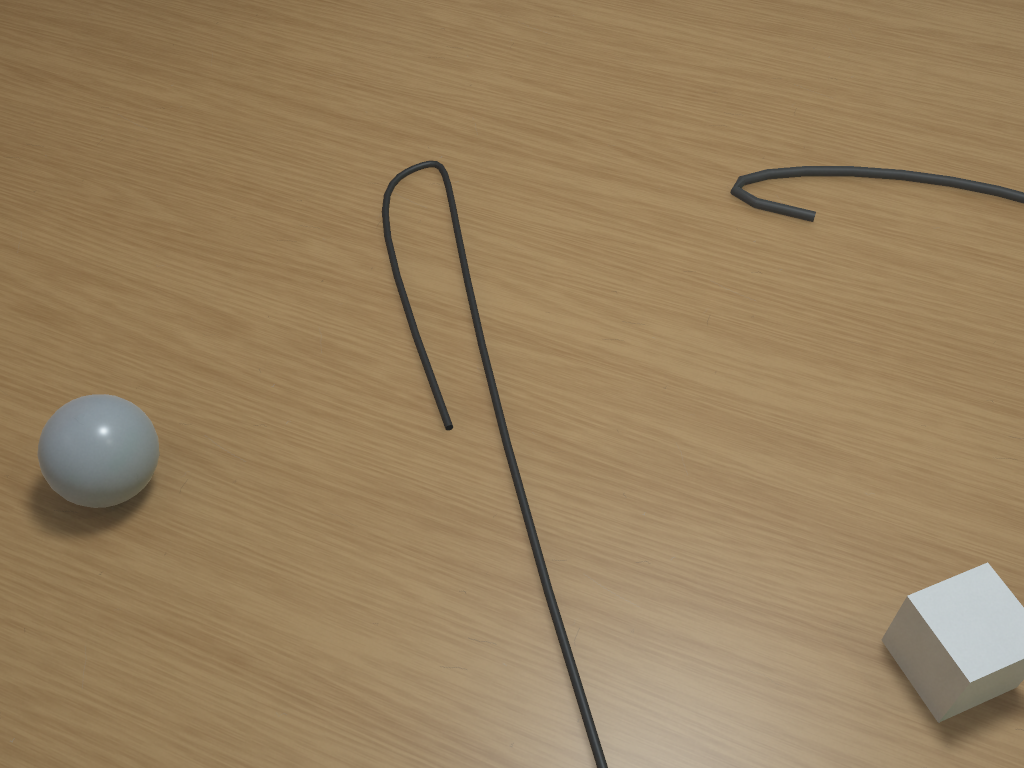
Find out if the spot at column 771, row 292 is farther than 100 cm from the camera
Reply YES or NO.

NO

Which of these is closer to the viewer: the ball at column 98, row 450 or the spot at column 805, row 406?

the ball at column 98, row 450

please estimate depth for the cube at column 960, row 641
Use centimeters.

~32.9 cm

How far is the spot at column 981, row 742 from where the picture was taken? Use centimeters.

~34.1 cm

